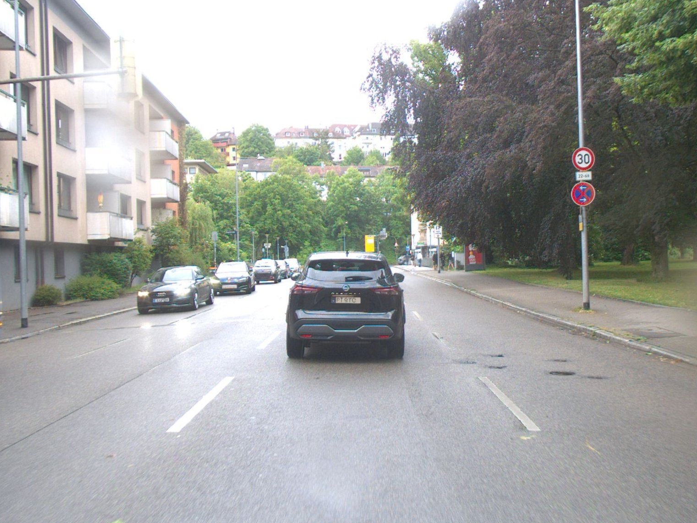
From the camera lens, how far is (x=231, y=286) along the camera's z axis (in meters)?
34.4

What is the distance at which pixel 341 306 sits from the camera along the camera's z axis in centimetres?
1061

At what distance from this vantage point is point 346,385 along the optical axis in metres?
9.31

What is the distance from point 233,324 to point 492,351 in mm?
7537

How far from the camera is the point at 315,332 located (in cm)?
1056

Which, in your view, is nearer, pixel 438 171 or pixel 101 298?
pixel 101 298

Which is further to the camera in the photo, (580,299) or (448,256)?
(448,256)

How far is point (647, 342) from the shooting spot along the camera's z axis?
1274cm

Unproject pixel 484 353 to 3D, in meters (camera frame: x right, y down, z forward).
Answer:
(2.21, 1.43, 11.96)

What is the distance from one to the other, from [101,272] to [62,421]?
27.4m

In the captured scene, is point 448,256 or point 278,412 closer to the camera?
point 278,412

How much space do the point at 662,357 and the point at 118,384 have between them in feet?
26.2

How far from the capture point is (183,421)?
7073 mm

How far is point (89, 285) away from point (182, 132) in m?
26.8

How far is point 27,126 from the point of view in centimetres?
2418

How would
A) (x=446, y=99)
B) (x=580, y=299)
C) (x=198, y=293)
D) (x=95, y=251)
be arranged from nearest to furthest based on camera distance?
1. (x=580, y=299)
2. (x=198, y=293)
3. (x=95, y=251)
4. (x=446, y=99)

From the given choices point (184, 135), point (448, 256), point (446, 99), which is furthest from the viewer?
point (448, 256)

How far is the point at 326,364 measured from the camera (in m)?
10.8

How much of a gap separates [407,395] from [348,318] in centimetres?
233

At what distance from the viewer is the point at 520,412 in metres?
7.42

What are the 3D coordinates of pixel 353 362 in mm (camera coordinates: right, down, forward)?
(68, 1402, 10829)

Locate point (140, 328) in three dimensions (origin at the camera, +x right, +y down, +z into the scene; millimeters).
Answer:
(-5089, 1554, 18415)

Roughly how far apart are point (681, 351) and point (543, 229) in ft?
75.2
